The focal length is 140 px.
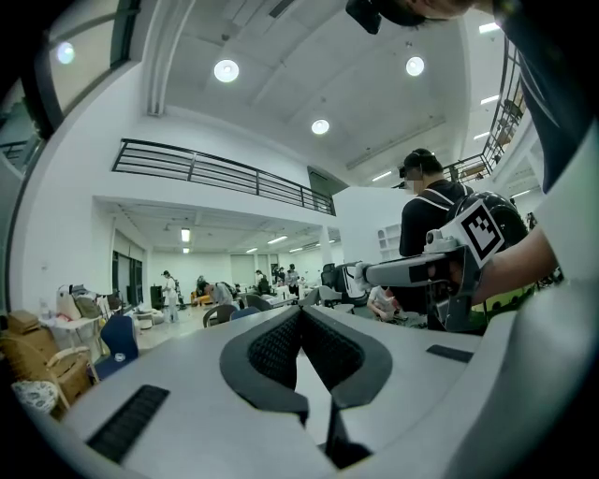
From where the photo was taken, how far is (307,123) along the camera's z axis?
5104mm

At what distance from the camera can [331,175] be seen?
678.3 cm

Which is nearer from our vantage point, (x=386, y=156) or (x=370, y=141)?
(x=370, y=141)

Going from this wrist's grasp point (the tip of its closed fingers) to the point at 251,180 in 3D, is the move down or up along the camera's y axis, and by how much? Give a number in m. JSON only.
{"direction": "up", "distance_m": 1.660}

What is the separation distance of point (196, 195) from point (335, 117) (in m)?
6.121

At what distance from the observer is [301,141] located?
5486 mm

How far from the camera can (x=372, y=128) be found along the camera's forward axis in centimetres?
543.3

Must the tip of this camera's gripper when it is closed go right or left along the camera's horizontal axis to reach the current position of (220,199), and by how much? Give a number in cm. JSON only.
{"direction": "left", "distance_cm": 177.9}

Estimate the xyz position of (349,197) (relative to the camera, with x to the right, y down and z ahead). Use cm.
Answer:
(196.1, -160.0, 548.6)

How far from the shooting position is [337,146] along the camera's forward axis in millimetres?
6472

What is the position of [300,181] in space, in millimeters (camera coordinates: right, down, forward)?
(-26, -2157, 5303)

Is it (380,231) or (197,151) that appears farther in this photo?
(380,231)

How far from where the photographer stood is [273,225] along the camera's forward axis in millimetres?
4785

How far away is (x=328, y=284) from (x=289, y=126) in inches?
247.30

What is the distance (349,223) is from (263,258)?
5.329m

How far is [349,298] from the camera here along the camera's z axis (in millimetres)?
3539

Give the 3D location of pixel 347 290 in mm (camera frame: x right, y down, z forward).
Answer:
(1309, 1527, 3754)

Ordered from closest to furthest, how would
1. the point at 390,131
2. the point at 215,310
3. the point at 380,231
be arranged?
the point at 215,310, the point at 380,231, the point at 390,131

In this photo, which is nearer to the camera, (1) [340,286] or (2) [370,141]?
(1) [340,286]

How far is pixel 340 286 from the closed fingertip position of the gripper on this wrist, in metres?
3.960

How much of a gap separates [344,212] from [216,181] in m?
4.638

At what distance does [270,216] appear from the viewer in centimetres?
361.4

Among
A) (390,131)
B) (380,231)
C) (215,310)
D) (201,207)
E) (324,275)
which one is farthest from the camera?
(390,131)

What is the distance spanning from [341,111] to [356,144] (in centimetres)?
221.1

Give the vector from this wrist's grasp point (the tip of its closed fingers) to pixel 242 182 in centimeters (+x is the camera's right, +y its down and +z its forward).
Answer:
(-158.7, -151.1, 338.8)

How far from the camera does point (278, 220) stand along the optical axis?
3.914 meters

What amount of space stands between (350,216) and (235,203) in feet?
13.769
